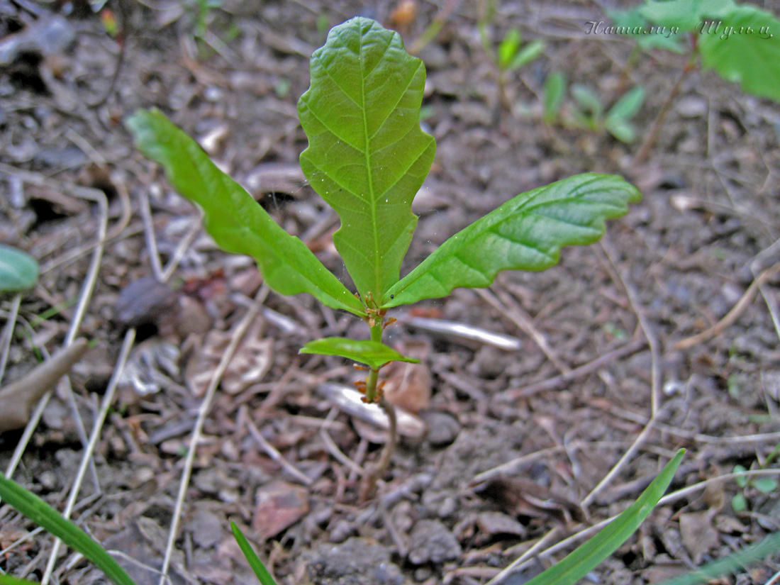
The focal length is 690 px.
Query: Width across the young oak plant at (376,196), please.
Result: 10.0 centimetres
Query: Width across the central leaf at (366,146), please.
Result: 2.9 centimetres
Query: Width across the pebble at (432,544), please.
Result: 1.1 centimetres
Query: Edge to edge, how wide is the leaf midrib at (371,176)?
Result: 0.1 centimetres
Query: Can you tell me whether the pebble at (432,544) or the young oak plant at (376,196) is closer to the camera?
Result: The young oak plant
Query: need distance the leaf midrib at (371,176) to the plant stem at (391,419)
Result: 6.2 centimetres
